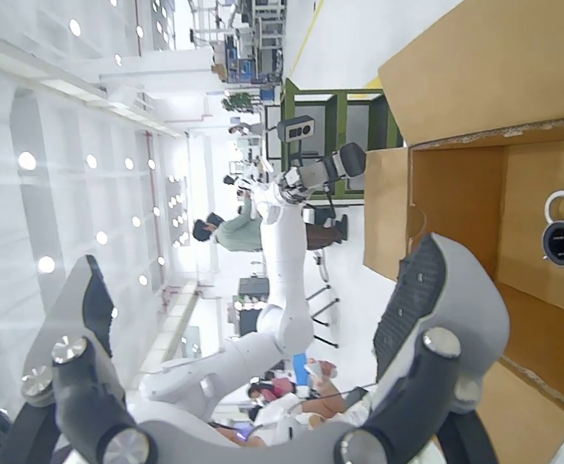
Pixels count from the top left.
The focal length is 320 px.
Q1. Estimate how far from the lens the surface at column 380, row 234 is. Round it.
A1. about 57 cm

Q2. How far is the surface at column 417, row 61 from me, looking through this camera? Round it.
A2. about 36 cm

Q3. For this image, determine the depth of the surface at column 287, row 320. Round it.
A3. about 68 cm

Q4. From this vantage point, how far off is the surface at column 545, row 120? Round it.
A4. about 25 cm

Q5. Estimate how far from the lens the surface at column 523, row 431 is. Round it.
A5. about 27 cm

Q6. Camera distance of the surface at column 256, row 44? Round it.
A6. about 545 cm

Q7. depth from camera for the surface at column 95, row 111
Round it.
A7. about 529 cm

Q8. Work out how far the surface at column 417, row 61 is from the surface at column 287, row 320. Round it.
A8. about 52 cm

